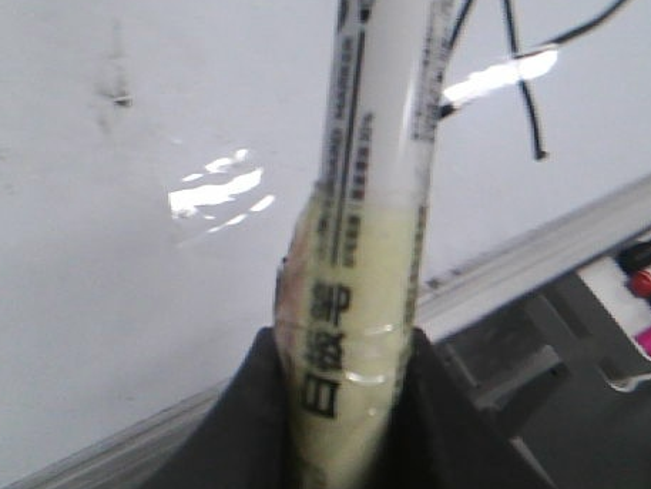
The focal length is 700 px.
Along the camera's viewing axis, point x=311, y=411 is 9.7 cm out.
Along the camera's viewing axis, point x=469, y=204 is 23.6 cm out.
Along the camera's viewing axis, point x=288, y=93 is 20.1 cm out.
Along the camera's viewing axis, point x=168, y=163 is 18.8 cm out.
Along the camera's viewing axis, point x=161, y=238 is 18.9 cm out.
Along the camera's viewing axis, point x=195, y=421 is 20.0 cm out.
